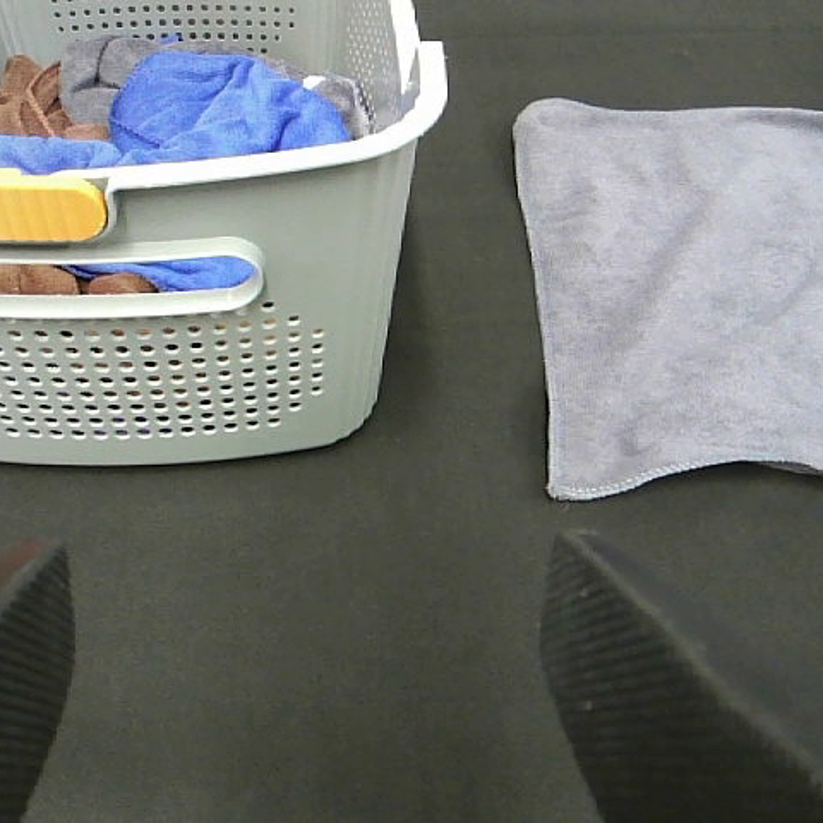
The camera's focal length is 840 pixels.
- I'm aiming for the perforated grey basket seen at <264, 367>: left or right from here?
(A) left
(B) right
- A
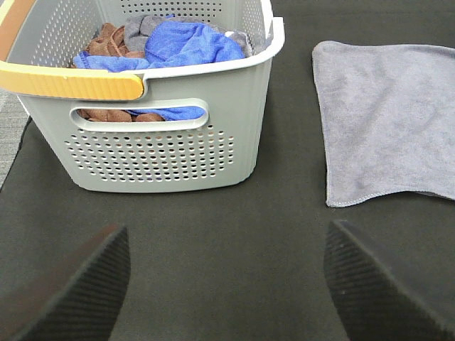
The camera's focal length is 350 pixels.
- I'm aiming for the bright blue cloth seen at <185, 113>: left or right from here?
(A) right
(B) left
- B
